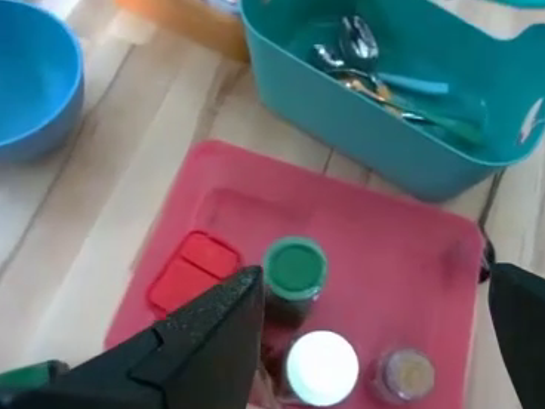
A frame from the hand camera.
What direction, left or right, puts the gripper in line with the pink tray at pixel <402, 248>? Right
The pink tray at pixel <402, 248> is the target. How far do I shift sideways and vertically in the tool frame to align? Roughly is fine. 0.05 m right and 0.14 m down
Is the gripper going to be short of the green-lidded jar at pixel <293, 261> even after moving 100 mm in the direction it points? Yes
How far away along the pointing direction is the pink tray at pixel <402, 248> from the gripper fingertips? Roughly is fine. 0.31 m
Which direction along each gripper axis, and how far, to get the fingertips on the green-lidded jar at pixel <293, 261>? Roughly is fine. 0.04 m left, 0.09 m down and 0.19 m forward
